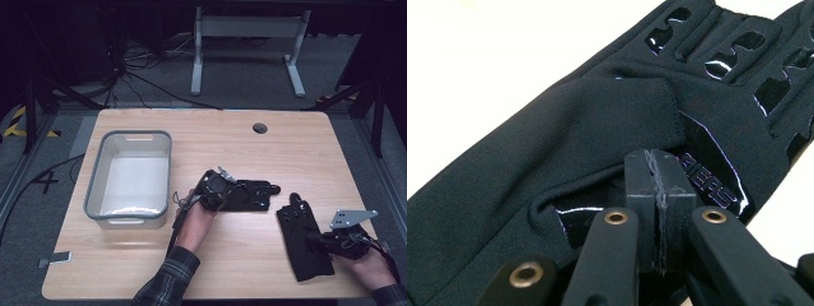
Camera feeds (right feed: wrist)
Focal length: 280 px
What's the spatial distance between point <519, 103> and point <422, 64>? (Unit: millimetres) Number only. 70
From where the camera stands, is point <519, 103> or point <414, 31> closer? point <519, 103>
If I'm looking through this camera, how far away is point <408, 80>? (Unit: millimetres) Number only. 156
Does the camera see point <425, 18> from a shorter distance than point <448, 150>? no
